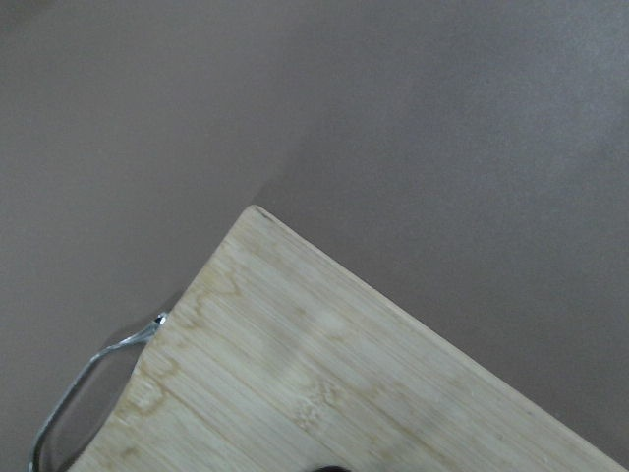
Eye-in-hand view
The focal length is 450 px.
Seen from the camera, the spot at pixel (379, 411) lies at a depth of 19 cm.
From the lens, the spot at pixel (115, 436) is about 20 cm away.
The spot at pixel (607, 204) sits 20 cm from the camera.
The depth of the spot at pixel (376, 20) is 22 cm.
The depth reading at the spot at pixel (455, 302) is 20 cm.
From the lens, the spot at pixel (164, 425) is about 19 cm away.
